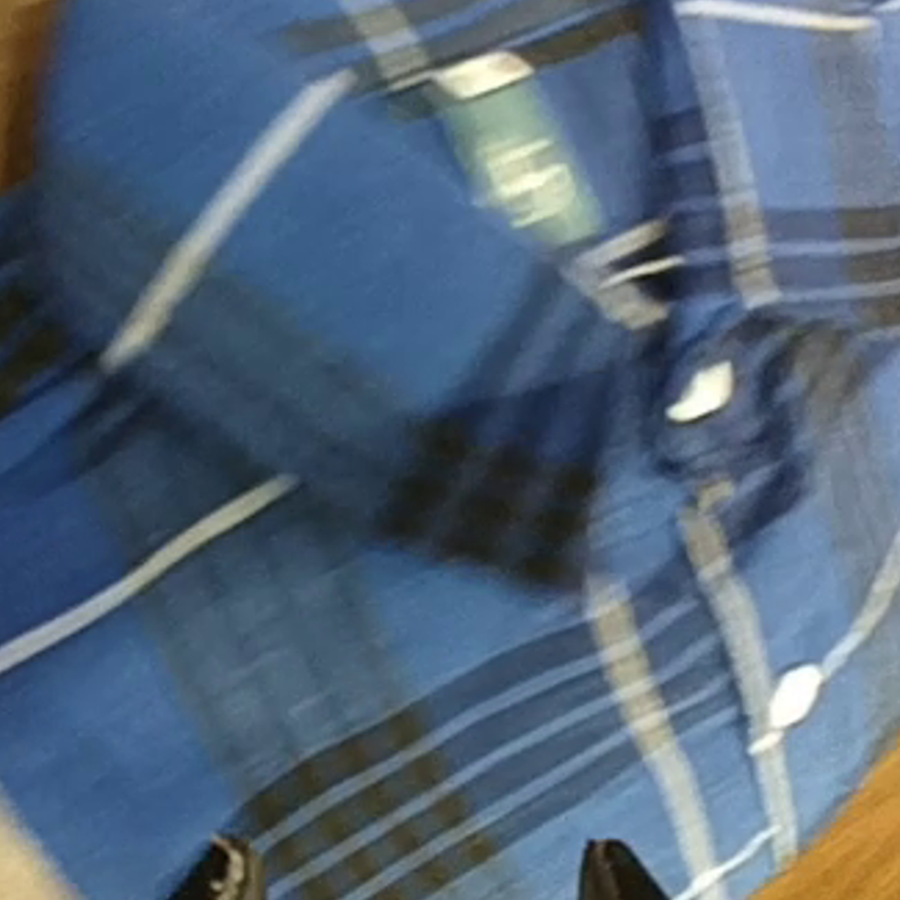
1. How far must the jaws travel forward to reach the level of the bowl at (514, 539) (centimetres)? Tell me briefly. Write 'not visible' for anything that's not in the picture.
not visible
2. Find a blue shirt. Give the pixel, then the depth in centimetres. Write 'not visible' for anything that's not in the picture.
(444, 402), 14.3 cm
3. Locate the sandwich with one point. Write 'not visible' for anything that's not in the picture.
not visible
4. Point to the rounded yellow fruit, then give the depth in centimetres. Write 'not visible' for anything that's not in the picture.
not visible
